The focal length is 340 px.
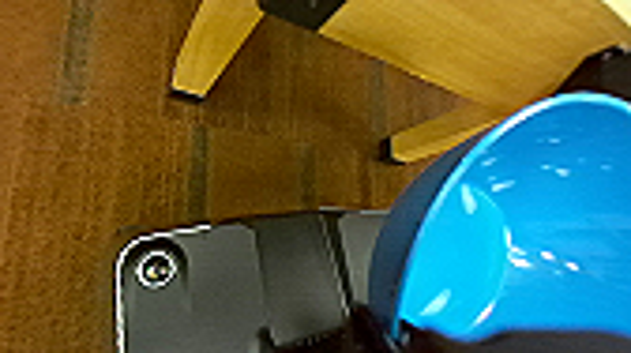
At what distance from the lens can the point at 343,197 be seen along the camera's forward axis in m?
1.115

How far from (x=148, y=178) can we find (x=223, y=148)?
203mm

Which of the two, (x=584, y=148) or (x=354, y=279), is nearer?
(x=584, y=148)

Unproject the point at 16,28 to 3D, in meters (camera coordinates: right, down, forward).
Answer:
(-0.646, -0.322, 0.735)

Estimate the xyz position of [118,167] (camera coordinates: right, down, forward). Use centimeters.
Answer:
(-45.7, -2.2, 79.0)

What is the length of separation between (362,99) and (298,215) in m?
0.645

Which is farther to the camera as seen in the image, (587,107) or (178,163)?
(178,163)

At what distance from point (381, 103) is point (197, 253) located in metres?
0.920

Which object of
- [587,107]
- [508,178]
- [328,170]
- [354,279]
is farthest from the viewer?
[328,170]

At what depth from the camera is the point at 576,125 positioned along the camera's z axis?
159 mm

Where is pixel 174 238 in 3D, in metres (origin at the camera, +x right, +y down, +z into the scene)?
(-0.236, 0.104, 0.570)

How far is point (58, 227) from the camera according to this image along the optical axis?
71.8 cm

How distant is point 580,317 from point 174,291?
52.7 cm

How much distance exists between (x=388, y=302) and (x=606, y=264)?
0.402 feet

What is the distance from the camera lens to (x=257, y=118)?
0.997 meters

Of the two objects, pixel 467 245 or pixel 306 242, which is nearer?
pixel 467 245

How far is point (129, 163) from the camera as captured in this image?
802 mm

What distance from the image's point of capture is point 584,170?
17.8cm

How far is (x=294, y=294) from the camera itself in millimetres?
674

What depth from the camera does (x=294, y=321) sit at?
2.160ft

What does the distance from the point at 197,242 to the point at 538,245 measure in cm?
51.5

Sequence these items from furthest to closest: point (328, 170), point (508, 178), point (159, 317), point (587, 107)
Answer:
point (328, 170) > point (159, 317) > point (508, 178) > point (587, 107)

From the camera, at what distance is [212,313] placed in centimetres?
56.3
